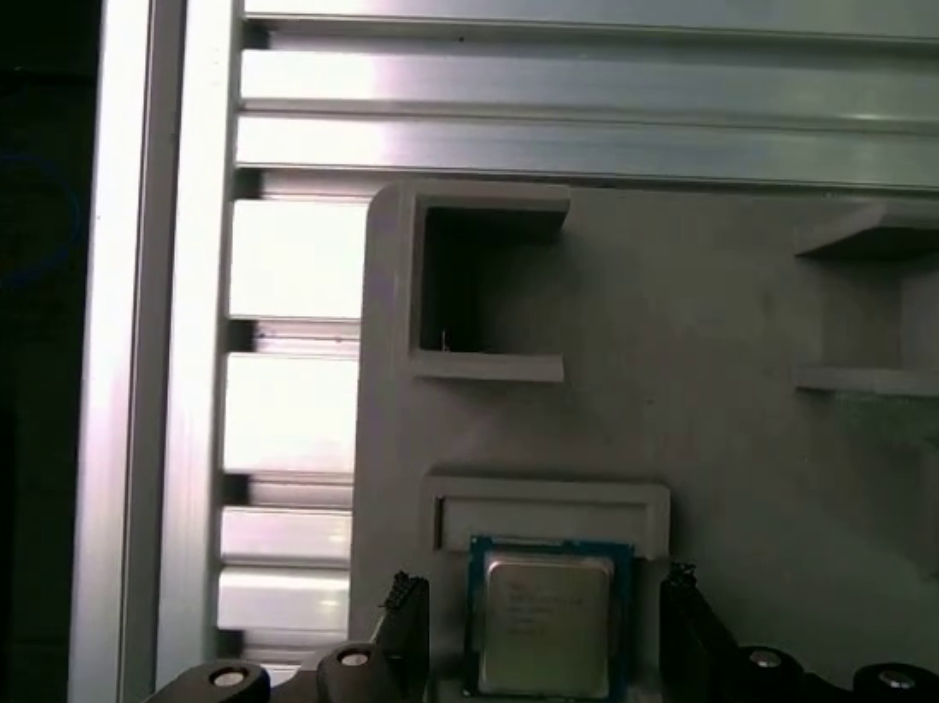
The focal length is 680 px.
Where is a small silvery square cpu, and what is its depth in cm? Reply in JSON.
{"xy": [546, 632], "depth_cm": 15.3}
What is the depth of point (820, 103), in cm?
17.9
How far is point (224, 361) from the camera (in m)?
0.177
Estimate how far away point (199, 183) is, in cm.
17.7
